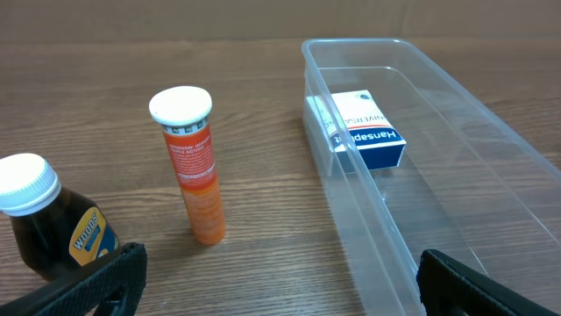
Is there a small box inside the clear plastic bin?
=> Yes, there is.
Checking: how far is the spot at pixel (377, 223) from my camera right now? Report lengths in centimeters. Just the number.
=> 16
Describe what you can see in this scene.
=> A dark bottle and a red-orange tube, both with white lids, stand on a wooden surface. To their right is a clear plastic bin with a small white and blue box in it. Two dark gripper fingers show at the bottom corners.
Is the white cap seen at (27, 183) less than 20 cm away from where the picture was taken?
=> yes
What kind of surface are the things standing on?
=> They are on a brown wooden surface.
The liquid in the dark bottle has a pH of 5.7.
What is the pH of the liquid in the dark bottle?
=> pH 5.7
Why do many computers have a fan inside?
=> The fan moves air over hot parts to keep them from overheating.
